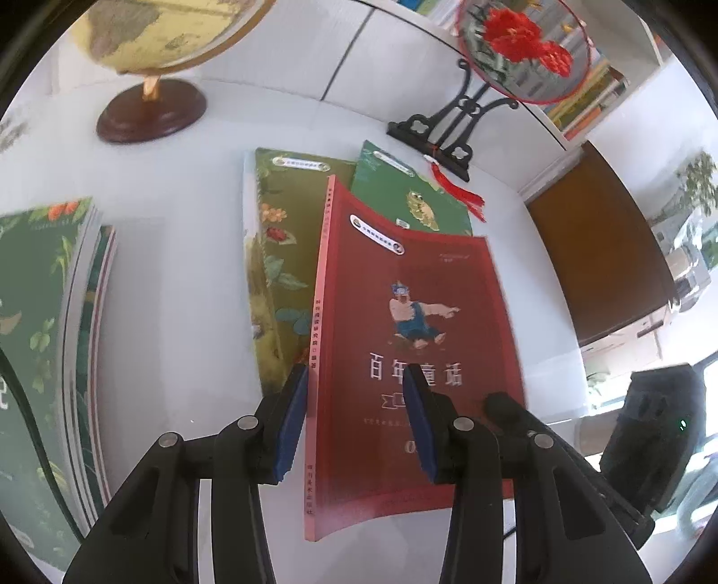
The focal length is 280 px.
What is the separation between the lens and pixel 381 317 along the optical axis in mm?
185

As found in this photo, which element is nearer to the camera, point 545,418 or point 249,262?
point 249,262

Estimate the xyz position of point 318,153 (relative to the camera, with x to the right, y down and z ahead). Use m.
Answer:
(-0.041, -0.159, 0.269)

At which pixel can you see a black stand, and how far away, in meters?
(449, 134), 0.352 meters

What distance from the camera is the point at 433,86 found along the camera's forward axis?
0.317 m

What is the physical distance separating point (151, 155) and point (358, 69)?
0.295 m

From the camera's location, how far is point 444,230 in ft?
0.937

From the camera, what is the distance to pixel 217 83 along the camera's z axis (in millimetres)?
258

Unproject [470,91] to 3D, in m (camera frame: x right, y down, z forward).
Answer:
(0.165, -0.300, 0.290)

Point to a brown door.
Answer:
(597,252)

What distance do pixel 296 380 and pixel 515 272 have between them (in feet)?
1.203

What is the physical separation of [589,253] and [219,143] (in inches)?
24.79

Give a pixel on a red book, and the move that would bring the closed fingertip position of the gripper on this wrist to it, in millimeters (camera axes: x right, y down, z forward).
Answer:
(404, 340), offset (34, -6, 59)

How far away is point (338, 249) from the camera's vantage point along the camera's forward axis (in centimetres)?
17.7

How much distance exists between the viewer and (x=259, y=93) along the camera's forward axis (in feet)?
0.924

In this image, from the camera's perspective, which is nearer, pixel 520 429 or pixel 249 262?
pixel 520 429

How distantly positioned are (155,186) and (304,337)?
0.178 meters

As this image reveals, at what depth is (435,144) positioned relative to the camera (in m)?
0.372

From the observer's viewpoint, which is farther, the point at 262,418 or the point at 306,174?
the point at 306,174

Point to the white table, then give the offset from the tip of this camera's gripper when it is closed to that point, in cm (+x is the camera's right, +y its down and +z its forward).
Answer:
(179,292), offset (-11.4, -3.9, 2.2)

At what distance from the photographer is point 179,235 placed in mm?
166
